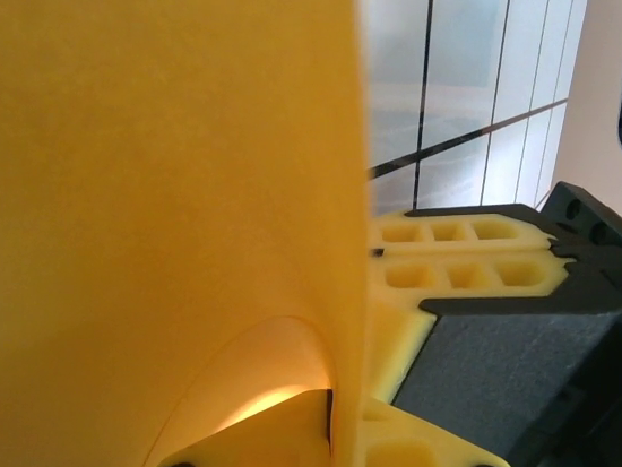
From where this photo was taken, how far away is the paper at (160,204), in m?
About 0.080 meters.
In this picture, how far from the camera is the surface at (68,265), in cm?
Depth: 6.9 centimeters.
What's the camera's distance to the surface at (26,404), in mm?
The surface at (26,404) sits about 67 millimeters away.
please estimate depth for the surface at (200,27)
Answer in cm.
It's roughly 7.9 centimeters from the lens.
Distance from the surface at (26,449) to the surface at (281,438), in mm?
Straight line: 38 millimeters.
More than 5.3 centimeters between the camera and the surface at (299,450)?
yes
